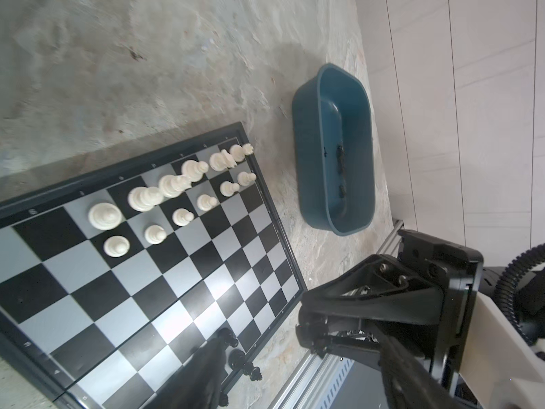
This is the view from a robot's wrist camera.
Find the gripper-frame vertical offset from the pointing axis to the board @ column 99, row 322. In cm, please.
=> Go 6.3 cm down.
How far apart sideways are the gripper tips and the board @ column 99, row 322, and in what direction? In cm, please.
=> It comes to 16.0 cm left.
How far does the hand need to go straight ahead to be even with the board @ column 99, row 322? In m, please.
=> Around 0.068 m to go.
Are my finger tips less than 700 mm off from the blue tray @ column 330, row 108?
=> yes
